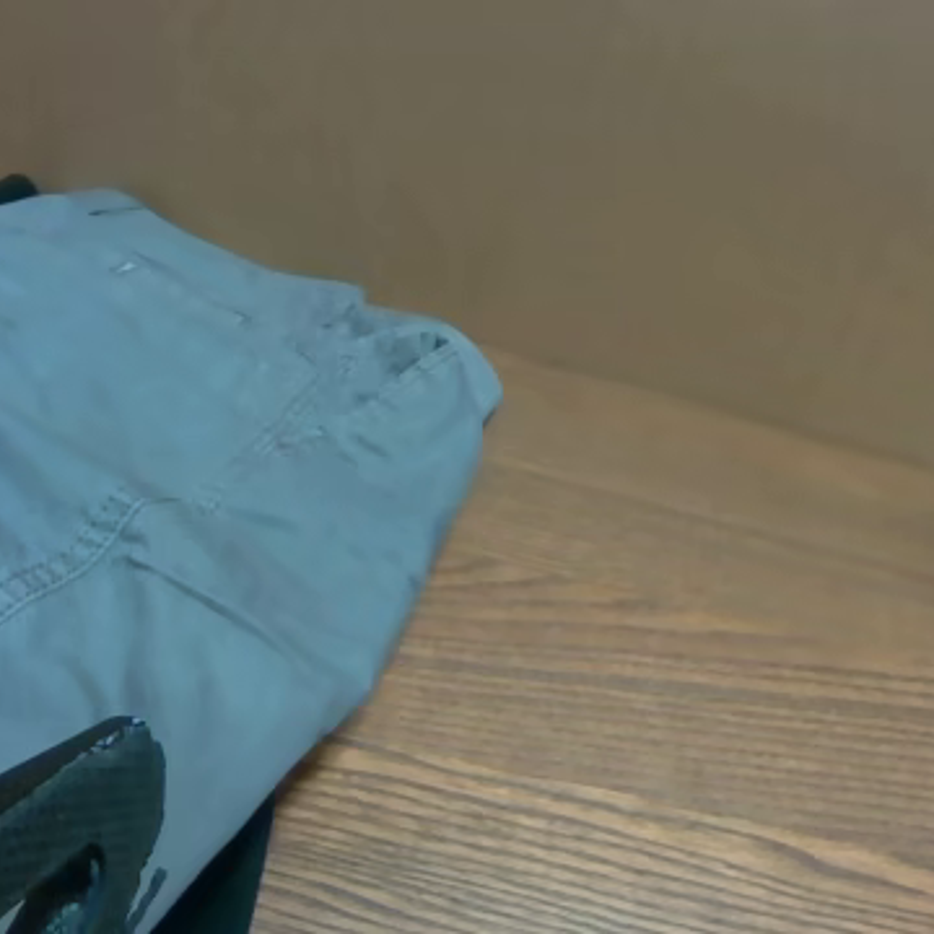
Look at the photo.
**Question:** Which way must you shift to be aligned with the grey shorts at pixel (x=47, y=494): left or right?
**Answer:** left

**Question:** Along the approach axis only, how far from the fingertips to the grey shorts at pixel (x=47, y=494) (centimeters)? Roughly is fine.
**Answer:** about 16 cm

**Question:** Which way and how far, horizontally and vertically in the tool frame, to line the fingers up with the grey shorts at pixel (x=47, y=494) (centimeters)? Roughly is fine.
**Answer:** left: 16 cm, then down: 5 cm

